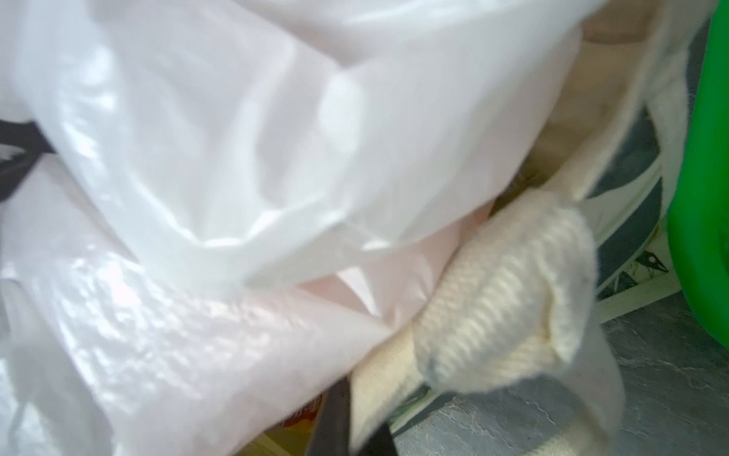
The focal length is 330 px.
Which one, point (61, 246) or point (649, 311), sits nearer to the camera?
point (61, 246)

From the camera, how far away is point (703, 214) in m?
0.163

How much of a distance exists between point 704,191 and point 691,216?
0.045 feet

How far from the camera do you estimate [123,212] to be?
0.059m

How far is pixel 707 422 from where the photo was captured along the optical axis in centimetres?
20.6

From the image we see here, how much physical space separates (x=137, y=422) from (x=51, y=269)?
0.038 metres

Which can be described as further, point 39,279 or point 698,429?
point 698,429

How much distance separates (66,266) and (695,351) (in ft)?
1.027

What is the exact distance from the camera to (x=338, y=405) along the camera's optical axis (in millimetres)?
76

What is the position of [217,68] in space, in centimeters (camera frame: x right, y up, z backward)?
(-2.5, 2.5, -5.3)

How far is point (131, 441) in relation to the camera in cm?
7.3

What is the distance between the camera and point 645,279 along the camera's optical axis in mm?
230

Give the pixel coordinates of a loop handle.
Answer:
[504,300]

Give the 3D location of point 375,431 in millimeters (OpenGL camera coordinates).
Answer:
(2, -40, -72)

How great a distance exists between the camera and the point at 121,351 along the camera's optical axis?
2.78 inches

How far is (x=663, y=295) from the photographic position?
0.232m

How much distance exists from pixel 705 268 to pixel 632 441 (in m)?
0.125

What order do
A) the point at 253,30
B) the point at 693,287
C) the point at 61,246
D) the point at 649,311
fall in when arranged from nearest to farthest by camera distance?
the point at 253,30, the point at 61,246, the point at 693,287, the point at 649,311
